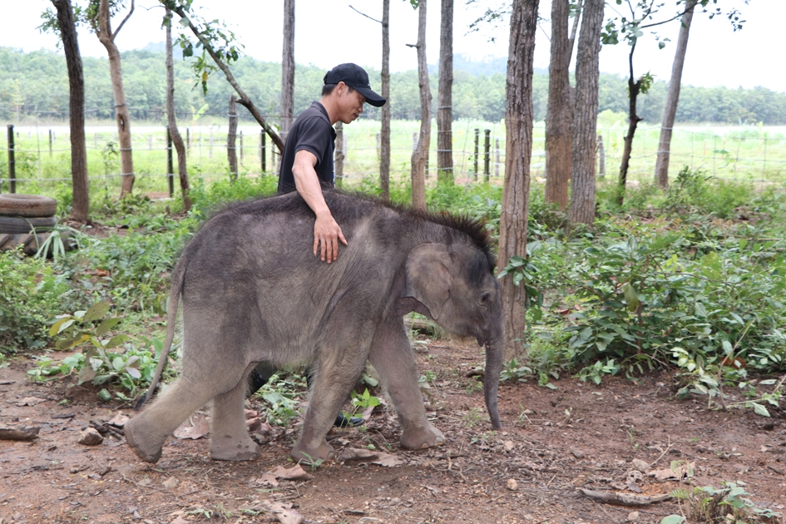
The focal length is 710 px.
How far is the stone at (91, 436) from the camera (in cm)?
404.7
